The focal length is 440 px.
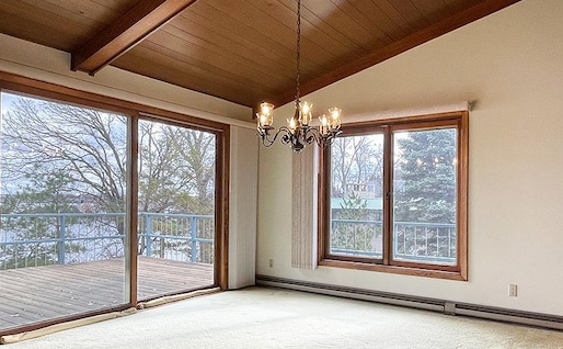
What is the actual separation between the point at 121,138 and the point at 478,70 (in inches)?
143

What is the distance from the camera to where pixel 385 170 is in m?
5.02

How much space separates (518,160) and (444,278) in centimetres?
136

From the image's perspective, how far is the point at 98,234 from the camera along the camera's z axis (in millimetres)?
4260

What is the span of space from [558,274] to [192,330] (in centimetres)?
330

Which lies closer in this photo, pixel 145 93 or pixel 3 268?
pixel 3 268

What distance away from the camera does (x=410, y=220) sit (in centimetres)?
490

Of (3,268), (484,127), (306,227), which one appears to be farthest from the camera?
(306,227)

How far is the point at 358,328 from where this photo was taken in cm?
394

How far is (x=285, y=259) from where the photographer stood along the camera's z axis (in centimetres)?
564

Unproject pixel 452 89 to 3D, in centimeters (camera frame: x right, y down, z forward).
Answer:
(176, -87, 456)

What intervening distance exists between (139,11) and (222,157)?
2437 millimetres

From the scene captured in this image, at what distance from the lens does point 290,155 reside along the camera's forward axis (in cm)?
563

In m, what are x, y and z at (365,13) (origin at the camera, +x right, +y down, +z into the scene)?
(0.79, -1.51, 4.18)

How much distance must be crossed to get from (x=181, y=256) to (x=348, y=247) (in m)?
2.04

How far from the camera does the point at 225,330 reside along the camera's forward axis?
386 cm

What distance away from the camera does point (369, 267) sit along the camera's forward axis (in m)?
5.00

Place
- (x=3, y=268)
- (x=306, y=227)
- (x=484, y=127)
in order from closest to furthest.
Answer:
(x=3, y=268) → (x=484, y=127) → (x=306, y=227)

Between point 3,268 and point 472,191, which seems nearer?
point 3,268

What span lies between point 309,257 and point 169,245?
1.68 meters

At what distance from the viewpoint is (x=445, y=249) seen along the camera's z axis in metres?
4.67

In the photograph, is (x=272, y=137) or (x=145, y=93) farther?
(x=272, y=137)

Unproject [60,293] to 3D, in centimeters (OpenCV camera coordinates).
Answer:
(-205, 110, 412)
